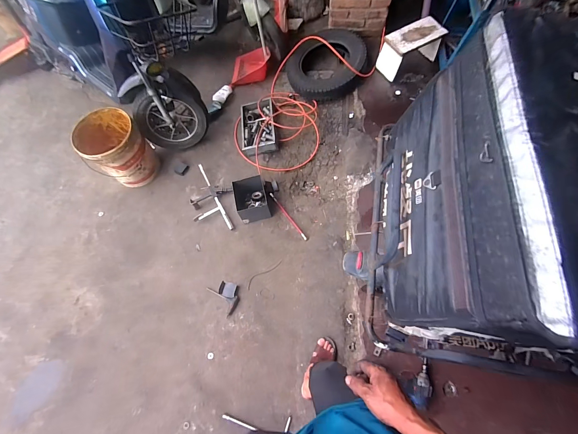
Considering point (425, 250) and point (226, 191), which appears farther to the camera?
point (226, 191)

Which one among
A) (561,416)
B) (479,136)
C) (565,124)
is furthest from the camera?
(561,416)

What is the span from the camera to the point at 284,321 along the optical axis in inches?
51.46

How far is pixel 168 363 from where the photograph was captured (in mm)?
1310

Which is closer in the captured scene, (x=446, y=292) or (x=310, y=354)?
(x=446, y=292)

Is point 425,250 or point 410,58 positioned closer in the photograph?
point 425,250

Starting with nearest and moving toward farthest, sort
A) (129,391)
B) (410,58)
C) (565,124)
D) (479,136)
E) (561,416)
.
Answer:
(565,124), (479,136), (561,416), (129,391), (410,58)

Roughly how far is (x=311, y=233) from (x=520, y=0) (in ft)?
4.786

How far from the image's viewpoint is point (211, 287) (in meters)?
1.409

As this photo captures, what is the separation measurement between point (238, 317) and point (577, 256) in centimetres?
126.8

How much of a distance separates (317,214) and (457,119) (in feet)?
3.442

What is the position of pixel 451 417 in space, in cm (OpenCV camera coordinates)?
(61.2, 75.5, 107.1)

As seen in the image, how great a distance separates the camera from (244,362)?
50.12 inches

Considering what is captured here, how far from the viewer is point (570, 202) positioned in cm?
29.6

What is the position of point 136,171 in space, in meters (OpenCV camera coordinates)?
(-0.836, -0.248, 1.568)

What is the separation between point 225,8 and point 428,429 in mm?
2199

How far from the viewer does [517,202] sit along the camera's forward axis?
0.308 meters

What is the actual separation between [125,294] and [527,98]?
66.24 inches

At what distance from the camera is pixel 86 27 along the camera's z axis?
154.3cm

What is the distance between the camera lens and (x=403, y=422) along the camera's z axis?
42.0 cm

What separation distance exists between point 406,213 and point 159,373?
132.4cm

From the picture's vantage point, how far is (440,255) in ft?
1.393

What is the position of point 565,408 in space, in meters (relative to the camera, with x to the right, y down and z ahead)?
(0.974, 0.673, 1.005)
